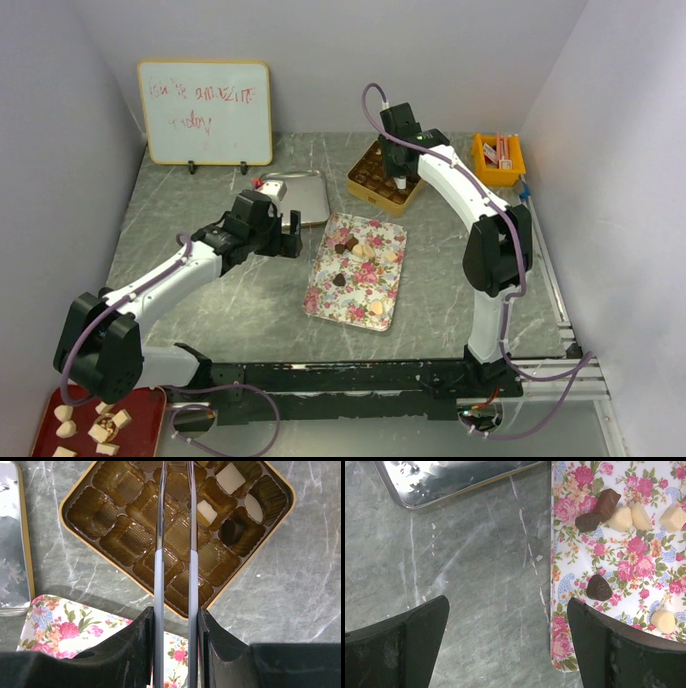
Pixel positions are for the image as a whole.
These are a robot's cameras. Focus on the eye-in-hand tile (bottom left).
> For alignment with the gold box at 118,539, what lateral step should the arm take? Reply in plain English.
7.7 centimeters left, roughly.
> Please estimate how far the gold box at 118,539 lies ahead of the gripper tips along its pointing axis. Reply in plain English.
13.5 centimeters or so.
